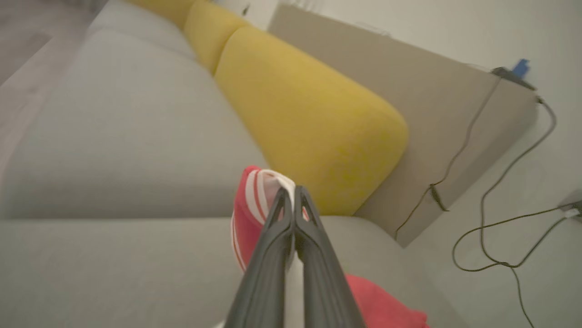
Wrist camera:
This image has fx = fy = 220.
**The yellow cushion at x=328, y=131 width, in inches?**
Looks like 14.0 in.

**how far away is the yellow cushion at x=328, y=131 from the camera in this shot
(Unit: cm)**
Approximately 59.5 cm.

